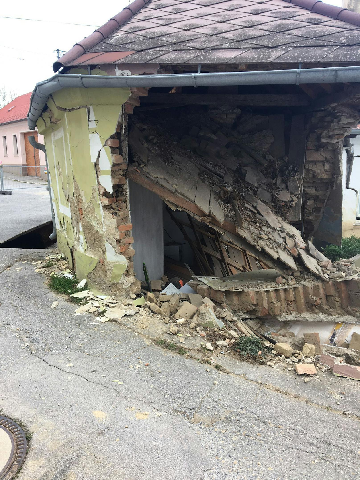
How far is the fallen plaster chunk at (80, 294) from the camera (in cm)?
480.9
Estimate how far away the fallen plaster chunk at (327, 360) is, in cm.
352.9
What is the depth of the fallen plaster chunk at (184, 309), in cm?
437.5
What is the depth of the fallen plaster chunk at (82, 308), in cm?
444.9
